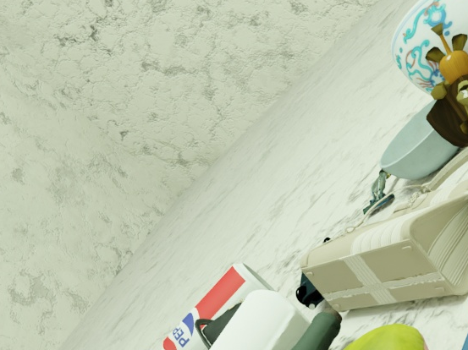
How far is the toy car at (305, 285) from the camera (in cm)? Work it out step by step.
Edges: (323, 238), (316, 306)
Actual size ≈ 6.5 cm
Size in the image = √((323 − 316)² + (306 − 238)²) = 68 px
Focal length ≈ 780 px
Distance from the camera = focal length × actual size ÷ size in the image = 780 × 6.5 ÷ 68 = 74.6 cm
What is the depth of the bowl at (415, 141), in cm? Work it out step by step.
Edges: (434, 102), (382, 170)
Actual size ≈ 8.5 cm
Size in the image = √((434 − 382)² + (170 − 102)²) = 86 px
Distance from the camera = focal length × actual size ÷ size in the image = 780 × 8.5 ÷ 86 = 77.1 cm
